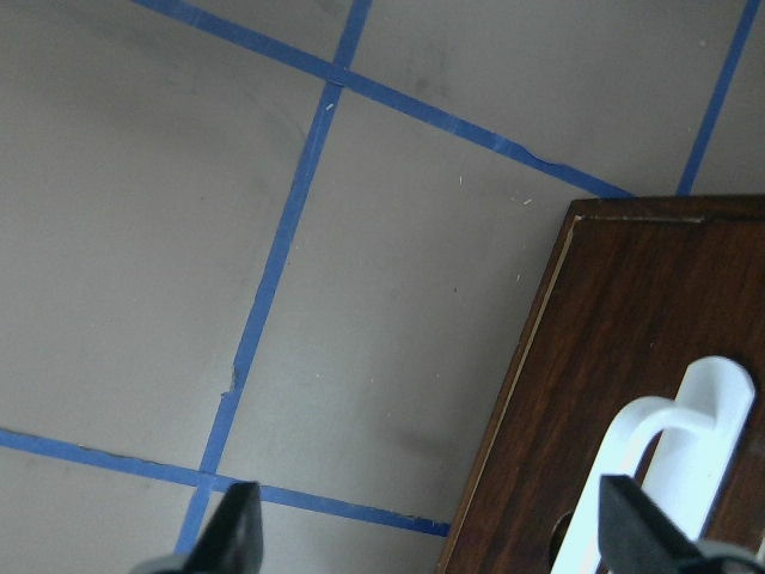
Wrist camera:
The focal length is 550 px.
- Please give the horizontal and the vertical move that line up the jaws with the handle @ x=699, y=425.
- Roughly 9.9 centimetres right and 0.7 centimetres up.
- What's the approach distance from the fingertips to the handle?
- About 3.5 centimetres, forward only.
